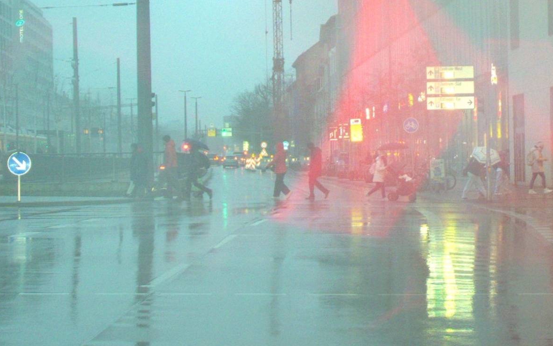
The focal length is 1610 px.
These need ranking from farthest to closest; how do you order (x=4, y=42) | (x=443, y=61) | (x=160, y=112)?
(x=443, y=61) > (x=160, y=112) > (x=4, y=42)

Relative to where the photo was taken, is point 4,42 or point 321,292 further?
point 321,292

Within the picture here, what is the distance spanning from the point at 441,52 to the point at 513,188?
8.22 meters

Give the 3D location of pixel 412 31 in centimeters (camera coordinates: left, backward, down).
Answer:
(-503, -5966, -521)

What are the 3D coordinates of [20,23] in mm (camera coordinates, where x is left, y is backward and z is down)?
(6719, -42424, -3903)

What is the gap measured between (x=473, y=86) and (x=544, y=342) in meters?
9.70

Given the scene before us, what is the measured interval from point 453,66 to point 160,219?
1606 cm

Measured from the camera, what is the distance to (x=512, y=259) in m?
59.5

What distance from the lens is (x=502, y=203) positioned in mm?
59511

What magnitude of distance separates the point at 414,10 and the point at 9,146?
21.6 meters

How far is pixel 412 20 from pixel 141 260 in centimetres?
2041

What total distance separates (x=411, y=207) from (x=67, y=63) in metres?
20.6

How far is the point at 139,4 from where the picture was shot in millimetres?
48918

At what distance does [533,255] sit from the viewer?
59.3 metres

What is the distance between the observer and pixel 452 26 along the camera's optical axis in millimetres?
59449

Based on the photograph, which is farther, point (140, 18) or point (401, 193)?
point (401, 193)

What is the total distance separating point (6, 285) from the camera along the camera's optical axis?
4247 centimetres

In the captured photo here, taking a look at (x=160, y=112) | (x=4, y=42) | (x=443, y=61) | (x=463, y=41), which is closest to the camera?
(x=4, y=42)

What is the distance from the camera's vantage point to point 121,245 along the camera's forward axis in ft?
141

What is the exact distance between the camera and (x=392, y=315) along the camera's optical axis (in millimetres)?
59685

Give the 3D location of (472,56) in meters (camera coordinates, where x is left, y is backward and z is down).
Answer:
(-7.25, -59.51, -4.30)

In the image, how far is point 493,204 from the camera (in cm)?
5958

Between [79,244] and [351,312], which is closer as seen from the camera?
[79,244]
